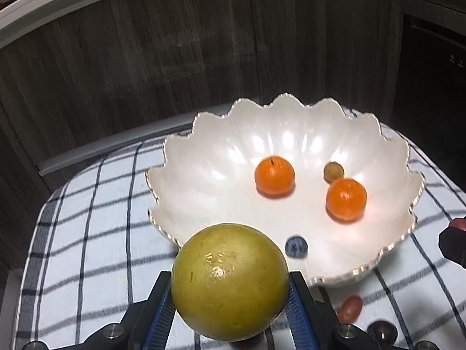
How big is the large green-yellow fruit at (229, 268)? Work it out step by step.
Actual size ≈ 4.4 cm
Edge pixels: (229, 224), (229, 341)
Size in the image = 341 − 224 = 117 px
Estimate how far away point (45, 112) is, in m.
0.508
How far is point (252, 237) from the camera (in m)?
0.102
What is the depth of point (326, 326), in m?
0.076
